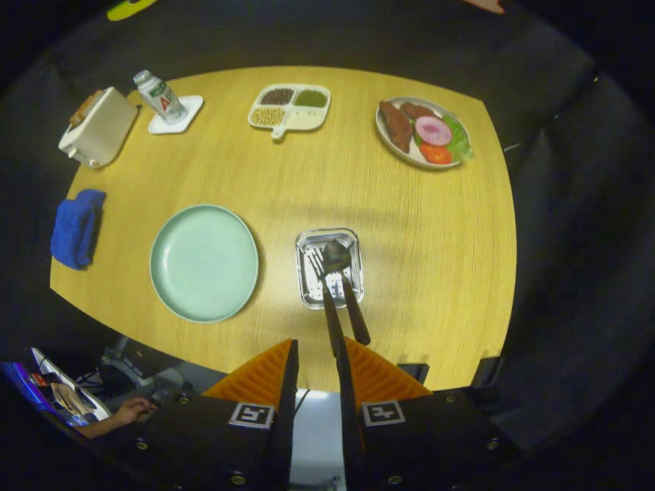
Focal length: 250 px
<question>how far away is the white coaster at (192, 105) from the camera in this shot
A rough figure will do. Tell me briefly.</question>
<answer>About 0.43 metres.</answer>
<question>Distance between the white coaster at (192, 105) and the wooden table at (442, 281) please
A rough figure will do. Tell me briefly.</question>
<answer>That's roughly 0.68 metres.</answer>
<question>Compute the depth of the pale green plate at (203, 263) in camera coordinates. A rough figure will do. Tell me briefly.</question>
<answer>Maybe 0.37 metres.</answer>
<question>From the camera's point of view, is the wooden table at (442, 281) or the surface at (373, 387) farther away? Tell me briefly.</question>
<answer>The wooden table at (442, 281), it's more distant.</answer>
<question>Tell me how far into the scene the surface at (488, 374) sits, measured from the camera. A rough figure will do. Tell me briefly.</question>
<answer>I'd estimate 0.32 metres.</answer>
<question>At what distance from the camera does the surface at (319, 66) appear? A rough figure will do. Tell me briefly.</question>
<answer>Depth: 0.47 metres.</answer>
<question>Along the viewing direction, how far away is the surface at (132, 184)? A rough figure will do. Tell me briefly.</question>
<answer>It's 0.40 metres away.</answer>
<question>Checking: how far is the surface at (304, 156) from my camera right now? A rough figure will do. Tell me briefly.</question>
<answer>Looks like 0.41 metres.</answer>
